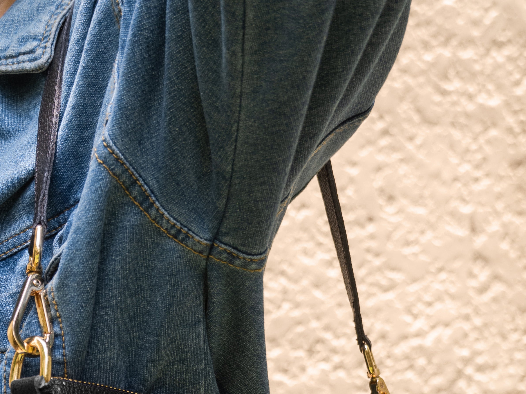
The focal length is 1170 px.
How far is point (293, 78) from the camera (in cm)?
57.9
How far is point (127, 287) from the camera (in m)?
0.646
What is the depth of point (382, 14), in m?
0.593
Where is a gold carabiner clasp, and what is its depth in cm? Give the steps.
Position in the image: (43, 317)
Edges: (17, 380), (38, 226)
Span in pixels = √((38 - 17)² + (380 - 226)²) = 155 px
Physical span ≈ 8.5 cm
Depth = focal length × physical span / span in pixels = 1170 × 8.5 / 155 = 64.2 cm
